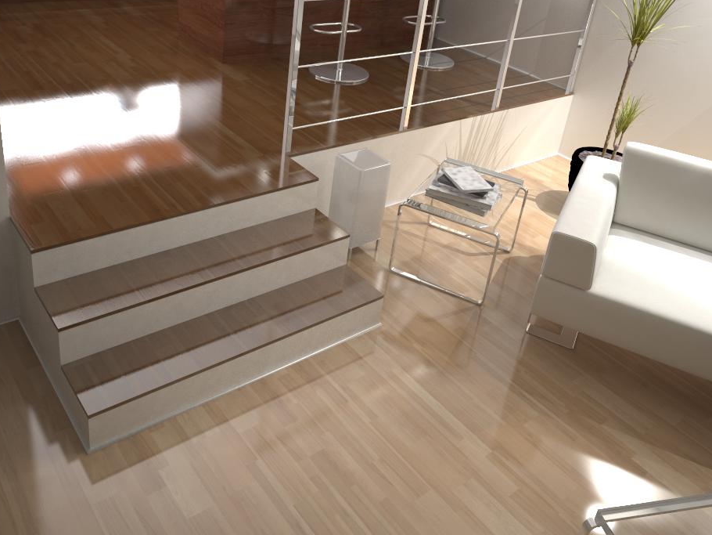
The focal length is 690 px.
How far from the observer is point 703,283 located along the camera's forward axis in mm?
2754

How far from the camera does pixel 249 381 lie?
2569 millimetres

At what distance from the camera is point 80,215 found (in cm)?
251

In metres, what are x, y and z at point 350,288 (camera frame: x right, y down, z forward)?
(-0.02, 0.08, 2.86)

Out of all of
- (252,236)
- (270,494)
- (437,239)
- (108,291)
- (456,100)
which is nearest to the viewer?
(270,494)

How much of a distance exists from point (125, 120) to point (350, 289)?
141 centimetres

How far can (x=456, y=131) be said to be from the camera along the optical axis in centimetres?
386

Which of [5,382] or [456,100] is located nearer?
[5,382]

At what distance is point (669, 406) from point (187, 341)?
1827 mm

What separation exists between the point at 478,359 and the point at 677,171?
117 centimetres

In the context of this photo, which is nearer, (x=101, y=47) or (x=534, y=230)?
(x=534, y=230)

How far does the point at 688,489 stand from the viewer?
8.02ft

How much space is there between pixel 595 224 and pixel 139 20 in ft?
11.7

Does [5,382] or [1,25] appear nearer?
[5,382]

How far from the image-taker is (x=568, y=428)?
102 inches

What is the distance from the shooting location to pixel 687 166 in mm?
2919

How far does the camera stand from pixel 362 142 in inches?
134

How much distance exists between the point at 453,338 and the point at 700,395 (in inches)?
38.2

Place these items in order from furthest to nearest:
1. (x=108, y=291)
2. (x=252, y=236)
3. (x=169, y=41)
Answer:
(x=169, y=41), (x=252, y=236), (x=108, y=291)

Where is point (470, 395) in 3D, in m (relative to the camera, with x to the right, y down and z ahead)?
(0.42, 0.46, 2.67)

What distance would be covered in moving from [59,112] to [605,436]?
2.76 m

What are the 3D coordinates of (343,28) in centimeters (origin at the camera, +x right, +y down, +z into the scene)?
(-7, -146, 405)

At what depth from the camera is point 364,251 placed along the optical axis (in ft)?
11.1
